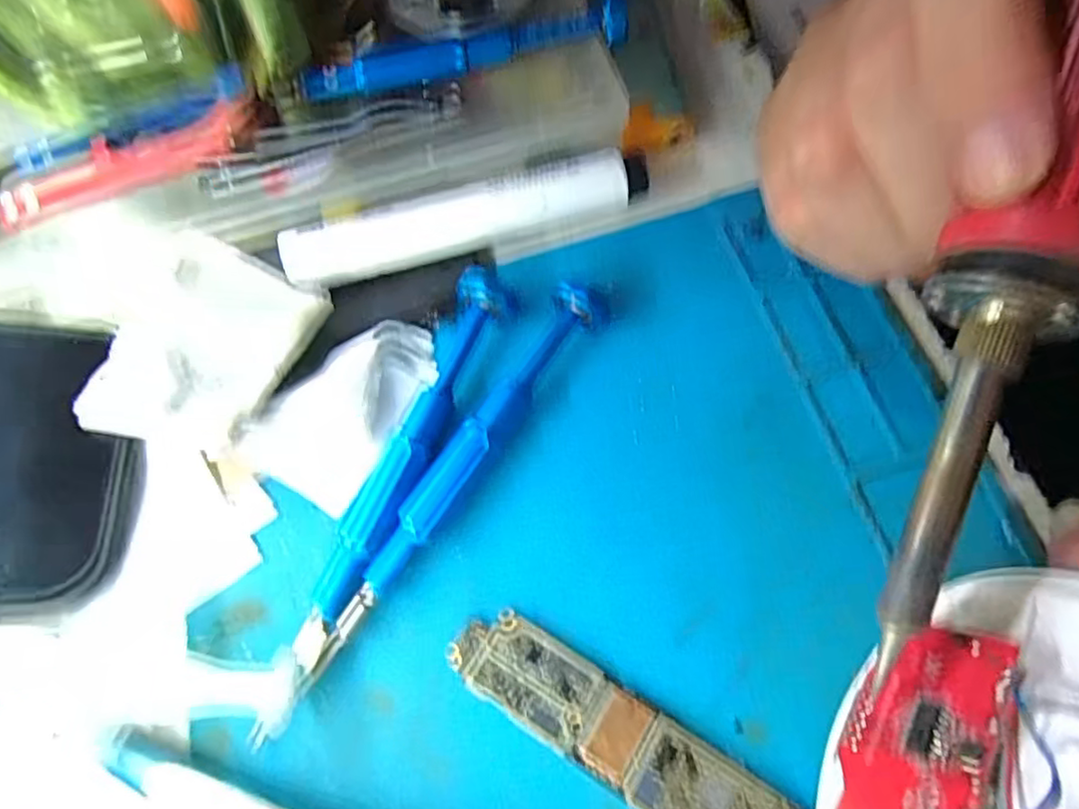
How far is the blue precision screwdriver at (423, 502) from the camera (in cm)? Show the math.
Edge pixels: (601, 292), (250, 739)
Physical size across the view ≈ 14.1 cm
Apparent size = √((601 − 250)² + (739 − 292)²) = 568 px
Focal length ≈ 630 px
Depth = focal length × physical size / apparent size = 630 × 14.1 / 568 = 15.6 cm
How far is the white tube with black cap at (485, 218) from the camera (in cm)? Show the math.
Edge pixels: (280, 266), (647, 173)
Physical size across the view ≈ 10.8 cm
Apparent size = √((647 − 280)² + (266 − 173)²) = 379 px
Depth = focal length × physical size / apparent size = 630 × 10.8 / 379 = 18.0 cm
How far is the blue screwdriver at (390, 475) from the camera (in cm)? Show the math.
Edge pixels: (492, 270), (300, 681)
Physical size across the view ≈ 11.5 cm
Apparent size = √((492 − 300)² + (681 − 270)²) = 454 px
Depth = focal length × physical size / apparent size = 630 × 11.5 / 454 = 16.0 cm
